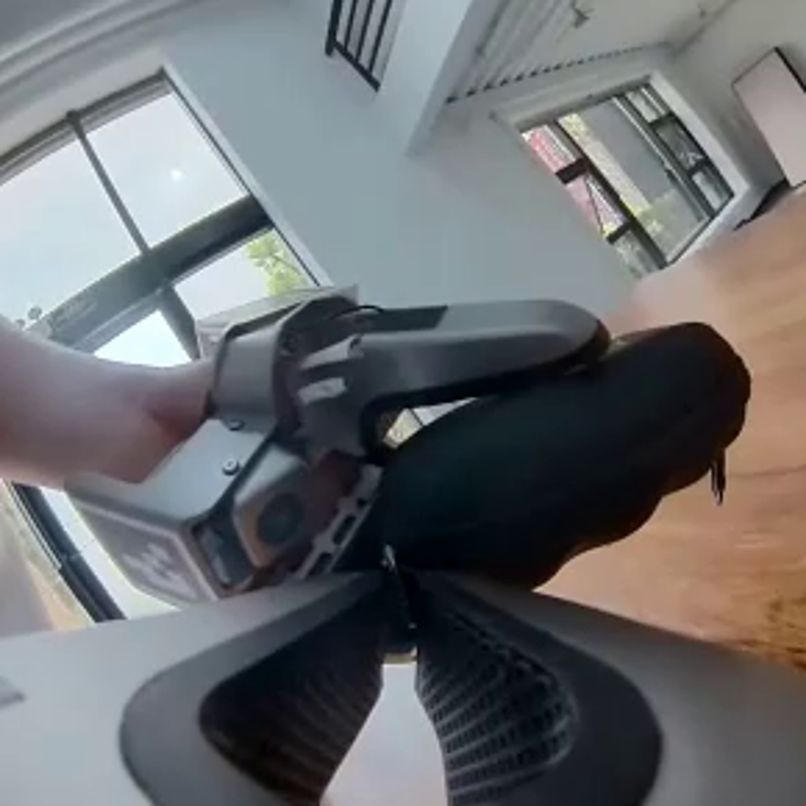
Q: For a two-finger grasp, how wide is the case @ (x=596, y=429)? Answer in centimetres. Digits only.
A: 4.5
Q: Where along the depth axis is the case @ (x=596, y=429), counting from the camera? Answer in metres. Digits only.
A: 0.098
